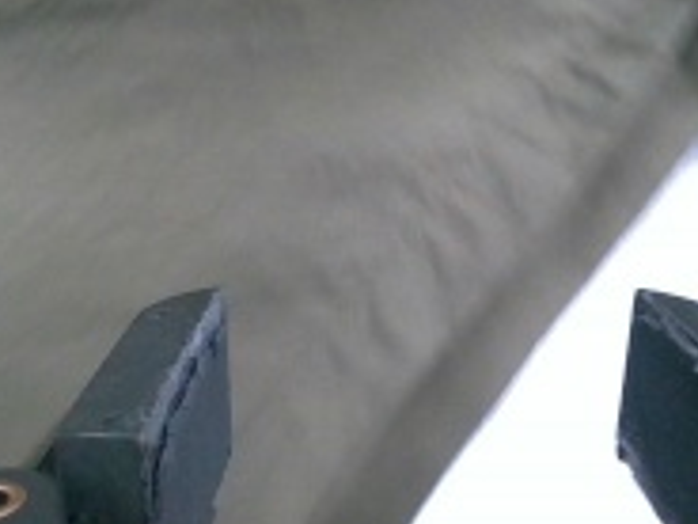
(1) Verify: point [290, 165] has smaller depth from the camera than point [495, 468]. Yes or no?
Solution: no
(2) Verify: point [153, 214] has smaller depth from the camera than point [172, 370]. Yes or no?
Solution: no
(3) Verify: point [168, 381] has smaller depth from the camera than point [627, 104]. Yes or no?
Solution: yes
(4) I want to know how far the olive cloth at [127, 131] is from the camera. Answer in a sentence.
Solution: It's 19.0 cm away.
(5) For this image, determine the depth of point [350, 187]. Tell me briefly.
Solution: Around 18.7 cm.
